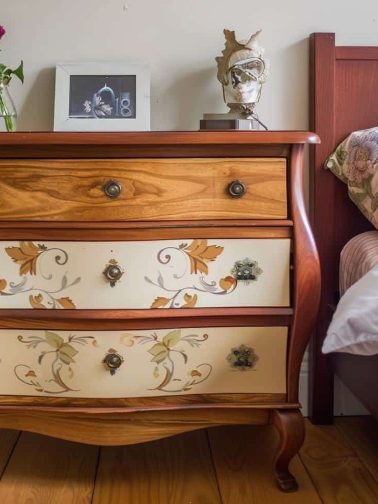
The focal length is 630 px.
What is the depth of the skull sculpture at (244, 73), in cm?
161.1
